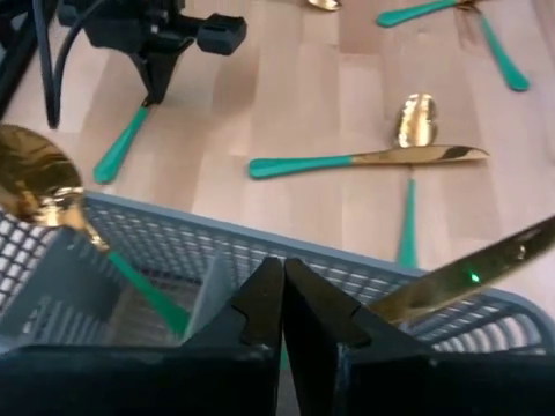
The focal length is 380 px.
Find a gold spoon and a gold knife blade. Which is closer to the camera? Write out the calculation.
Gold spoon: pixel (36, 186), depth ≈ 18.8 cm
Gold knife blade: pixel (491, 260), depth ≈ 15.1 cm
Comparison: 15.1 < 18.8
Closer to the camera: gold knife blade
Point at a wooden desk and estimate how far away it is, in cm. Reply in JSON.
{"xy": [324, 105], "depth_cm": 41.0}
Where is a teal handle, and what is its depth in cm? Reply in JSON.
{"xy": [317, 165], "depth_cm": 37.0}
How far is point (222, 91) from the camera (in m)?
0.429
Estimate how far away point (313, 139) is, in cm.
39.0
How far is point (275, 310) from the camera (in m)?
0.072
